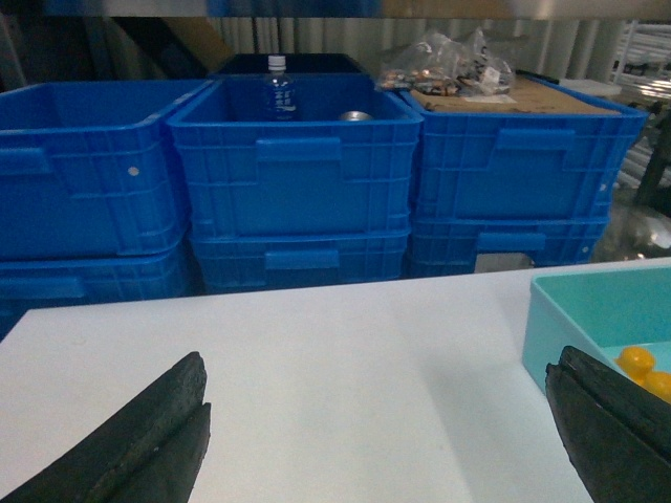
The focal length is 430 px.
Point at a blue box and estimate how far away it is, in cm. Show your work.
Pixel: (316, 175)
Endpoints: (183, 159), (413, 150)
Size in the image = √((413 - 183)² + (159 - 150)²) = 230 px
Real size ≈ 29.1 cm
Distance = focal length × real size / size in the image = 430 × 29.1 / 230 = 54.4 cm
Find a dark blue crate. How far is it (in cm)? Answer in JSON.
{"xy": [488, 167], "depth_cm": 60.5}
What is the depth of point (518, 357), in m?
0.455
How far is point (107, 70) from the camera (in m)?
1.067
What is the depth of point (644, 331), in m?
0.459
